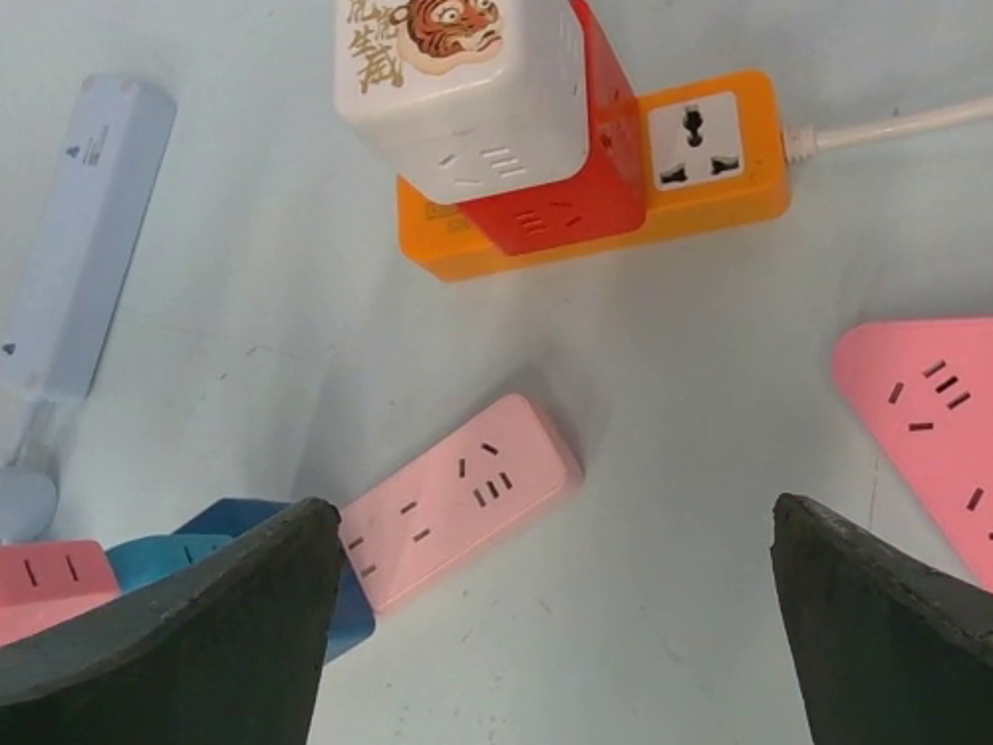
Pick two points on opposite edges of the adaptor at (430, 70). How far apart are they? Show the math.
Actual size ≈ 7.1 cm
Edge pixels: (334, 70), (582, 70)
Size in pixels = 582 − 334 = 248 px
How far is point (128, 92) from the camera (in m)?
0.436
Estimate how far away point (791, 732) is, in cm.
30.9
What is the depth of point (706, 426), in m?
0.336
